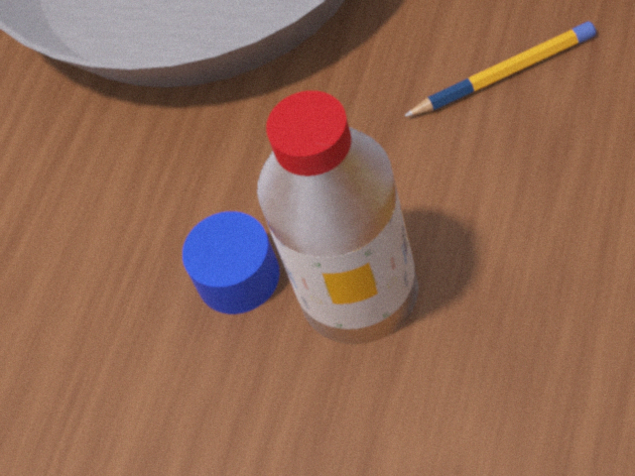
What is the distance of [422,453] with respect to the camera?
0.527 m

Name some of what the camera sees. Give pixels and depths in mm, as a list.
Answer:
- bottle [336,220]: 480 mm
- pencil [505,68]: 615 mm

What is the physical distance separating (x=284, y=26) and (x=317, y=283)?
0.150 metres

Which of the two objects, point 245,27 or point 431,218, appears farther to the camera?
point 245,27

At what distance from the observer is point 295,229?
0.486 meters

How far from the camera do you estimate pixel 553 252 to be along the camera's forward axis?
56.5cm

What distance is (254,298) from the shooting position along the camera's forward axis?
572 millimetres

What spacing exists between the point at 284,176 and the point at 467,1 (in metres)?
0.218

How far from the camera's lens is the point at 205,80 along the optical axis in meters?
0.648

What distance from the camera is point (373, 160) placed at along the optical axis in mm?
487

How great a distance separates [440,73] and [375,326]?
0.149 m

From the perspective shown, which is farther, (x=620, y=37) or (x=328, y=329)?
(x=620, y=37)

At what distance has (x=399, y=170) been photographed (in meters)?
0.604

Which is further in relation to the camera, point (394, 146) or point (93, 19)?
point (93, 19)

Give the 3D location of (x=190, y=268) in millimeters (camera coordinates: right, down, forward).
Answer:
(-56, 14, 565)

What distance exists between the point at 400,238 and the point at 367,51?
0.524 feet

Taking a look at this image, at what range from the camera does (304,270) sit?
51.0cm

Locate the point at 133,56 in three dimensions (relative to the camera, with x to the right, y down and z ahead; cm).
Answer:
(-9.7, -9.6, 66.7)
